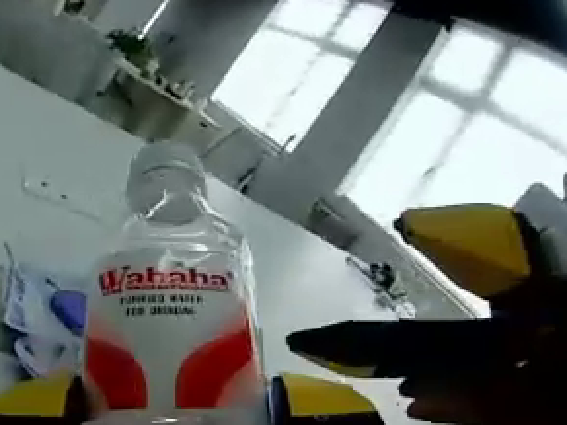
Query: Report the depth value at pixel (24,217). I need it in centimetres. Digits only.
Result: 39.3
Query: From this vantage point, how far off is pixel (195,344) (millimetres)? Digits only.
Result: 94
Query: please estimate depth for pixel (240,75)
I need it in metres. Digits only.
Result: 4.537
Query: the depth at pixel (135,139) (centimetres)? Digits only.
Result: 107.1
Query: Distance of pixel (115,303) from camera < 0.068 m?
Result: no
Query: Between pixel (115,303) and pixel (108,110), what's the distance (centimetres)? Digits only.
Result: 482.1
